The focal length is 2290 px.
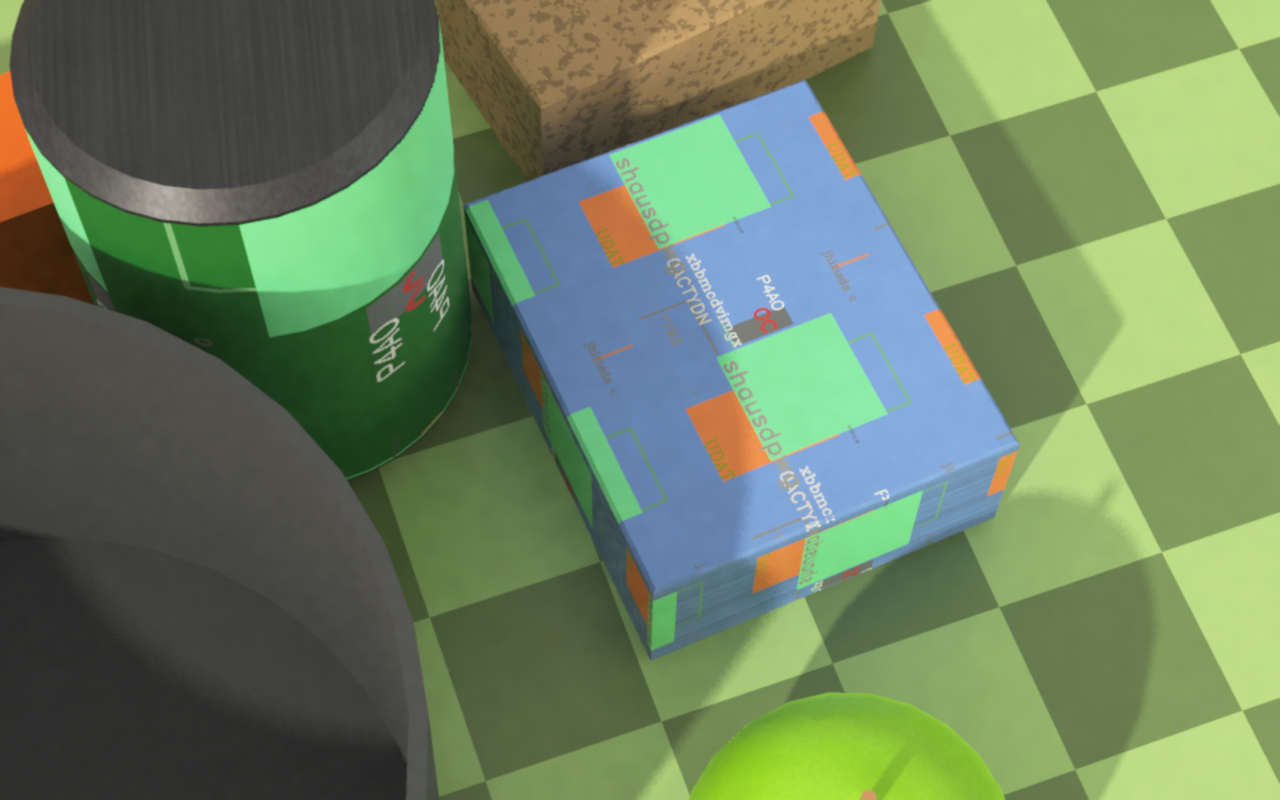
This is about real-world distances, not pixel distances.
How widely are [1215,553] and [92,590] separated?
0.747ft

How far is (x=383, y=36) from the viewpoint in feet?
1.285

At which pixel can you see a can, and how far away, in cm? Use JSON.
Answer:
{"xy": [265, 194], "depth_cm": 37.8}

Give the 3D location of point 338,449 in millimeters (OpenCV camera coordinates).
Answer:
(-60, 10, 456)

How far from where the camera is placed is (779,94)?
47.8cm

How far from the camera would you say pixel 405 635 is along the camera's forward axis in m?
0.356

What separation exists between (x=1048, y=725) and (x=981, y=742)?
0.014 metres

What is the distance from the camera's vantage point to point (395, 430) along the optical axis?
46.2cm

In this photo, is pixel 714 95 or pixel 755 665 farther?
pixel 714 95

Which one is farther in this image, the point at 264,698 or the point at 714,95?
the point at 714,95

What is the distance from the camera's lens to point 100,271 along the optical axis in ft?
1.345

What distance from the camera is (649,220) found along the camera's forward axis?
463 mm

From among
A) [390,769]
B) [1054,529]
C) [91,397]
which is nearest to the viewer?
[91,397]

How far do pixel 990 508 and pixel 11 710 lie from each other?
198mm

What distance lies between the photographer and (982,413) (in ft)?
1.455

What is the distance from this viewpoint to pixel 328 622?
0.437 m

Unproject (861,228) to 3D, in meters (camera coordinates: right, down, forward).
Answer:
(0.045, -0.035, 0.463)

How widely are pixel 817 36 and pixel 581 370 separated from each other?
11.0 cm
